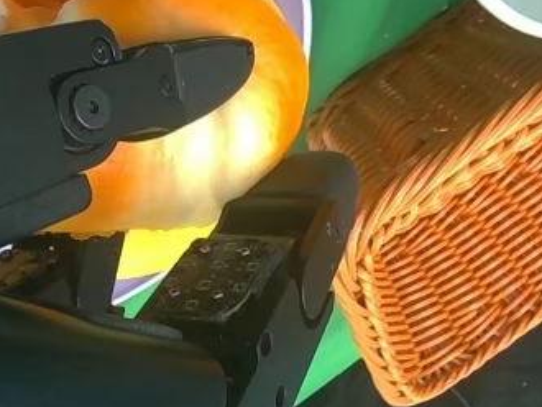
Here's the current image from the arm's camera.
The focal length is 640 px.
### Along the viewing direction, how far away is the spot at (330, 40)?
around 25.2cm

### Range to the spot at (403, 86)?
around 25.6cm

### Guess how far the spot at (519, 33) is from the lens.
around 23.5cm

### Which lies at a shorter distance from the camera: the spot at (314, 94) or the spot at (536, 286)?
the spot at (314, 94)

### Tell me how far into the scene the spot at (452, 100) sits, measured from the camera.
around 23.2cm

### The spot at (472, 256) is how far from the camera?
around 35.6cm

### Distance, the spot at (330, 40) to the spot at (403, 86)?
around 3.4cm

### Give me the direct distance from the spot at (472, 256) to the spot at (519, 33).
around 15.3cm

